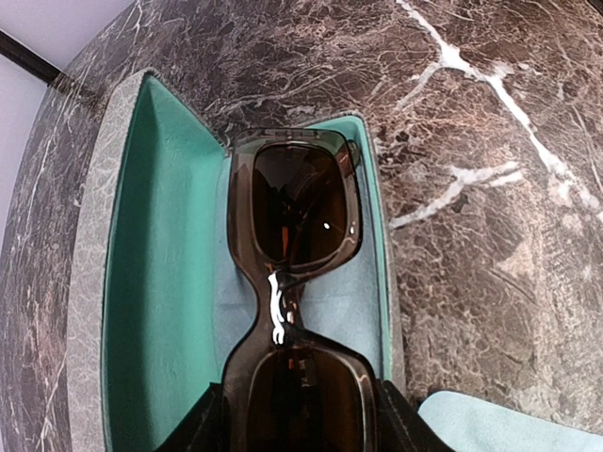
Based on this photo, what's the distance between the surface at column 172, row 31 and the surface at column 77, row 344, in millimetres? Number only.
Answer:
313
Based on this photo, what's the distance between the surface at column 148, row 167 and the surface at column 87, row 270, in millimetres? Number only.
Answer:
41
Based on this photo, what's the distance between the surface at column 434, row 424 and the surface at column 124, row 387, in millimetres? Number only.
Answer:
104
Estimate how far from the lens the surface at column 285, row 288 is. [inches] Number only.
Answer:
3.6
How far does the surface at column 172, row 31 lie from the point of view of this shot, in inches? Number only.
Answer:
10.7
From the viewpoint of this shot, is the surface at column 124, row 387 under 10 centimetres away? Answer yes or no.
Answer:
yes
